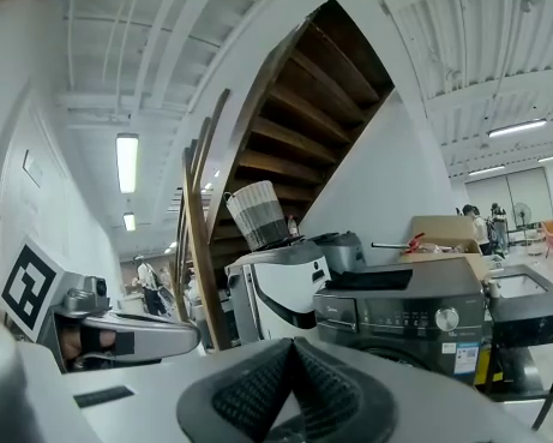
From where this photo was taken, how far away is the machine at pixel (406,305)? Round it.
41 centimetres

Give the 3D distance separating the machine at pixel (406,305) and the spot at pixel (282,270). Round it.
69 centimetres

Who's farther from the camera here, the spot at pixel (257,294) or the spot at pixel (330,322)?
the spot at pixel (257,294)

